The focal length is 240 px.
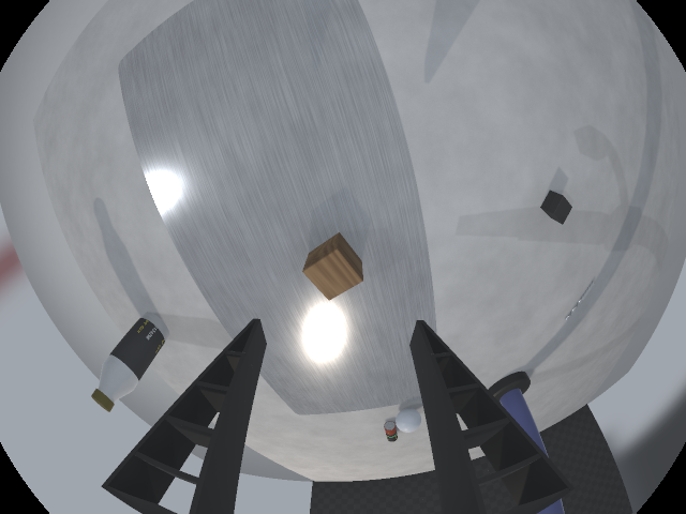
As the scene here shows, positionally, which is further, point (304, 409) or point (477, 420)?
point (304, 409)

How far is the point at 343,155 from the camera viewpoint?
0.576 feet

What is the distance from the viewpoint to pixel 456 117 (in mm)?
156

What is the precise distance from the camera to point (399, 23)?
12.1 cm

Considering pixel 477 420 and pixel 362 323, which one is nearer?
pixel 477 420

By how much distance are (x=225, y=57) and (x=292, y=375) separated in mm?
367

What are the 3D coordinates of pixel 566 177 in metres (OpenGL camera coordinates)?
(0.231, 0.083, -0.165)

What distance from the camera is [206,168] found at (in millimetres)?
180

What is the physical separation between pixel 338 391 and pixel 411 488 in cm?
74.9

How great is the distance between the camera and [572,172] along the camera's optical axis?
16.2 cm

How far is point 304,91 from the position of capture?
15.2 centimetres

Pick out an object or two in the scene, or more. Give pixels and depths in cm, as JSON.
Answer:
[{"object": "battery", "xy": [390, 431], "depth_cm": 34.7}, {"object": "ball", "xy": [408, 420], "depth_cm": 30.9}, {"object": "block", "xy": [333, 267], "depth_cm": 18.1}, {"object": "cube", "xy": [556, 207], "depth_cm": 16.1}, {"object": "bottle", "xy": [130, 360], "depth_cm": 19.7}]

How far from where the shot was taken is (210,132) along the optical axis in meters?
0.165

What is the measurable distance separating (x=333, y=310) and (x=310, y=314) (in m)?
0.026

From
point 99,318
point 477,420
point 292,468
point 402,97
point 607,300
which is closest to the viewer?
point 477,420

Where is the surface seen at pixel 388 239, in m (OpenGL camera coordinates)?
(0.039, 0.015, -0.206)

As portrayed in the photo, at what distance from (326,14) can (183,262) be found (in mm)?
272

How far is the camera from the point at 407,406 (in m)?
0.338
